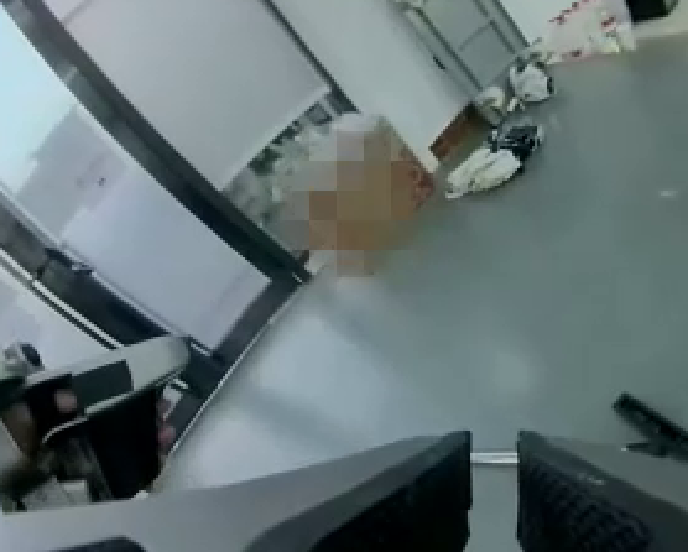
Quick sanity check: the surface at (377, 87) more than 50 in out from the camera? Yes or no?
yes
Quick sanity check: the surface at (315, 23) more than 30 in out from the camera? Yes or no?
yes
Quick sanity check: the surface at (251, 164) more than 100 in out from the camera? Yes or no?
no
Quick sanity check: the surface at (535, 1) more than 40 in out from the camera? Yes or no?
yes
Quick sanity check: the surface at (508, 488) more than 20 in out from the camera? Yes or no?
yes
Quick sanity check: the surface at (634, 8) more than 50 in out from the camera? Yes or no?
yes
